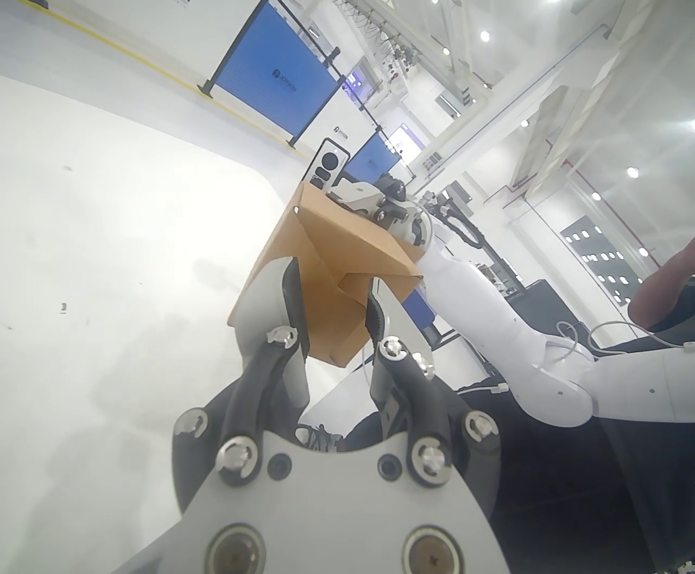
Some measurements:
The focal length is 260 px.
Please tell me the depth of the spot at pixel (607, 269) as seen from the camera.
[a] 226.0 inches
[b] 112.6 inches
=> [a]
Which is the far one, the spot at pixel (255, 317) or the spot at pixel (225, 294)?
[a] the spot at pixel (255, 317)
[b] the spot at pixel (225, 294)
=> [b]
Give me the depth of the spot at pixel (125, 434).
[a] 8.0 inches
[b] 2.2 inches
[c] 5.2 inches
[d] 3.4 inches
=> [a]
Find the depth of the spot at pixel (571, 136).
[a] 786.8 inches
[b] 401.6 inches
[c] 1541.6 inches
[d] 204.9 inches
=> [d]
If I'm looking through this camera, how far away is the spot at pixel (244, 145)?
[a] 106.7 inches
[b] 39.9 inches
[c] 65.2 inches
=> [a]
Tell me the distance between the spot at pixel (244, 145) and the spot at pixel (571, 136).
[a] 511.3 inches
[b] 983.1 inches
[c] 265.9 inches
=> [c]
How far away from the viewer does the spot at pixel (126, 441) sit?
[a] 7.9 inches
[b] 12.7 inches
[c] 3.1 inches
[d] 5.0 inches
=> [a]
